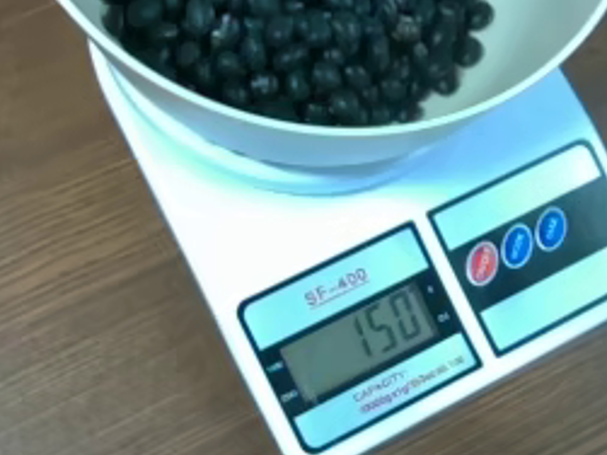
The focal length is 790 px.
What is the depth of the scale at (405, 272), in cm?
28.5
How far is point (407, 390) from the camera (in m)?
0.264
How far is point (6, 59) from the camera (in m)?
0.287
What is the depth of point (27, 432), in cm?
26.3
